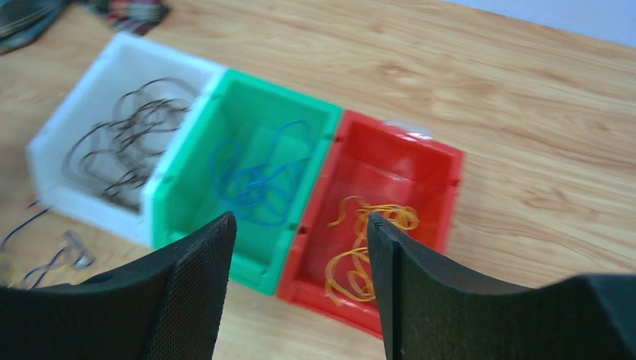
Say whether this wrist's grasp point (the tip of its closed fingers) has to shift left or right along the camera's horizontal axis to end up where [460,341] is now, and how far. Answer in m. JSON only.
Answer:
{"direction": "right", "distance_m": 0.032}

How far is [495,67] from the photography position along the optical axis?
1.420 feet

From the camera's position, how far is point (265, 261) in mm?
325

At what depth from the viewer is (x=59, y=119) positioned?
0.285 metres

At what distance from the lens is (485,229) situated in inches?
13.87

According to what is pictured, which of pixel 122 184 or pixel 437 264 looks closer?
pixel 437 264

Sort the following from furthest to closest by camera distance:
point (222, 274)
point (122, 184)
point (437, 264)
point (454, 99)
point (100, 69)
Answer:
point (454, 99), point (122, 184), point (100, 69), point (222, 274), point (437, 264)

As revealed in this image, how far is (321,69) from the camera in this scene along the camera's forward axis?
16.39 inches

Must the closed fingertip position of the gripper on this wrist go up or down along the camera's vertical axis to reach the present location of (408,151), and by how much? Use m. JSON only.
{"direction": "up", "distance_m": 0.046}

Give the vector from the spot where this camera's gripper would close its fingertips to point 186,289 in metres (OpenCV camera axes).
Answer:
(-0.031, 0.012, -0.058)

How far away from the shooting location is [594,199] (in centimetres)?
37.2

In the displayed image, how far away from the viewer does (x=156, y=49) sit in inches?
12.58

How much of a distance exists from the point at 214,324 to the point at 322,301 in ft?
0.578

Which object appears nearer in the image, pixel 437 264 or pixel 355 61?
pixel 437 264

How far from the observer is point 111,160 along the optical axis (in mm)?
344

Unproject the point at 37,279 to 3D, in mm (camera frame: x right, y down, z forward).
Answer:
(-269, 98, 310)

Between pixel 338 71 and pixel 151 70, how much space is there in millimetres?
219

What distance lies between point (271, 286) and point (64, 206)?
0.689 feet

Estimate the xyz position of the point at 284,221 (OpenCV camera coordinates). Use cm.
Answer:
(-3.2, 4.6, 34.0)

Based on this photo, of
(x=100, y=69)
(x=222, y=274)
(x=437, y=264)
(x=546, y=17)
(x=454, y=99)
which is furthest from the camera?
(x=546, y=17)

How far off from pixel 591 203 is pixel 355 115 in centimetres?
30.3

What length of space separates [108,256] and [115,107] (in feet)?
0.501

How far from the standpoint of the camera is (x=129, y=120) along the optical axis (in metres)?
0.354

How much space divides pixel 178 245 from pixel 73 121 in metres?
0.277

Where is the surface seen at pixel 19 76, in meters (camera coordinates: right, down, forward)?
(-0.358, -0.123, 0.388)

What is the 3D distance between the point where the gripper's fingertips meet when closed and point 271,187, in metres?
0.208

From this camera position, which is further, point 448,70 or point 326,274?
point 448,70
